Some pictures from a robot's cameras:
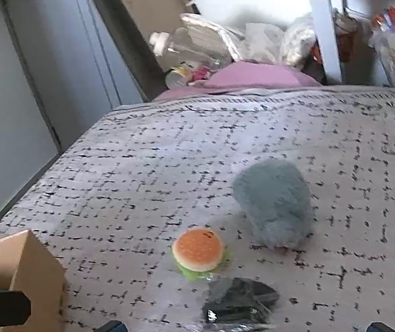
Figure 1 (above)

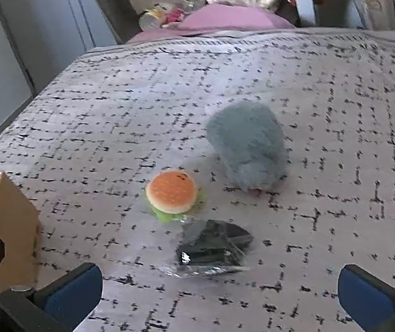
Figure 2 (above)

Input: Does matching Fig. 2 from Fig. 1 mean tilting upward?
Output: no
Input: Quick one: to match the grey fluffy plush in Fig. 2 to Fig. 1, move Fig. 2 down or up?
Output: down
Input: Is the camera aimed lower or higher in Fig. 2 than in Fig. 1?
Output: lower
